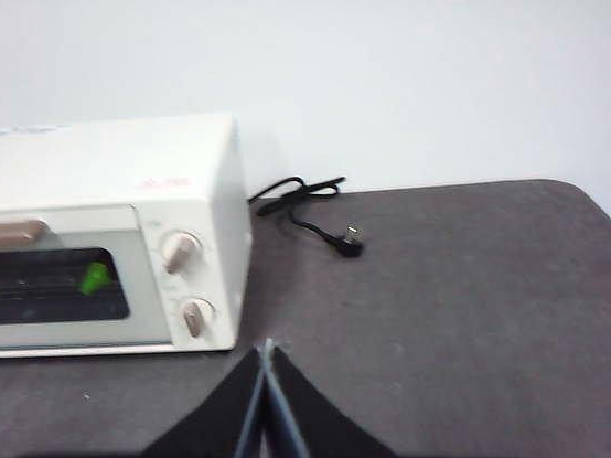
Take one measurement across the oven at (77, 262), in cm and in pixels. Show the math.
Actual size ~ 25.6 cm
Edge pixels: (72, 125), (81, 354)
Size in pixels = sqrt((81 - 72)**2 + (354 - 125)**2) = 229 px
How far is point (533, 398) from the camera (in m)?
0.455
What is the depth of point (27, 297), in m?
0.505
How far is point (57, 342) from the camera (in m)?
0.516
